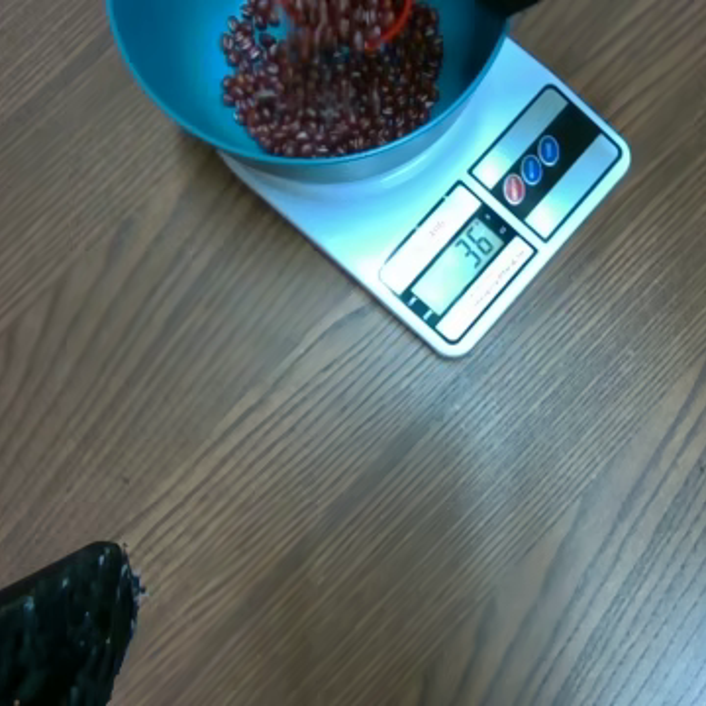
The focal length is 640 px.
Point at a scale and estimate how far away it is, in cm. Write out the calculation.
Position in the image: (446, 228)
Edges: (338, 263), (525, 52)
Apparent span = √((525 - 338)² + (263 - 52)²) = 282 px
Physical span ≈ 15.2 cm
Depth = focal length × physical span / apparent span = 640 × 15.2 / 282 = 34.5 cm
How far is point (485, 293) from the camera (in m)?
0.329
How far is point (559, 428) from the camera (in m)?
0.338
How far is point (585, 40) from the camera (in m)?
0.366
